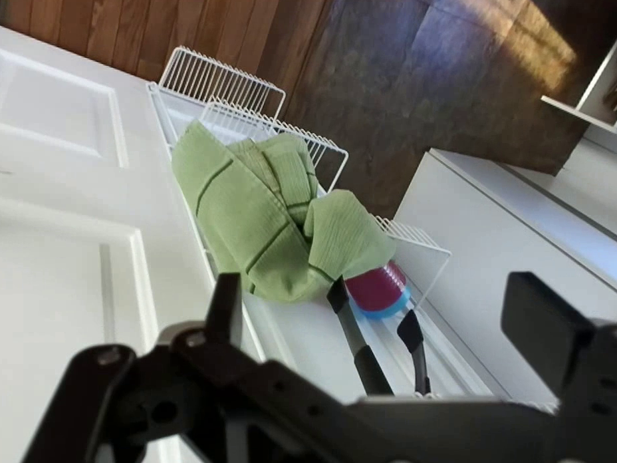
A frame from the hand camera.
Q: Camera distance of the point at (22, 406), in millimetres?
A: Approximately 310 millimetres.
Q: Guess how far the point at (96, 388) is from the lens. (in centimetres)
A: Approximately 9.4 centimetres.
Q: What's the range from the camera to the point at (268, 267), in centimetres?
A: Approximately 46.5 centimetres.
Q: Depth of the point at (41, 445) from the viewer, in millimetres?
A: Approximately 80 millimetres.
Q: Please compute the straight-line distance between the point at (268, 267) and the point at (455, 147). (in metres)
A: Approximately 1.533 metres.
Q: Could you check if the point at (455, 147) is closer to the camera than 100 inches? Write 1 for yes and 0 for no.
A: 1
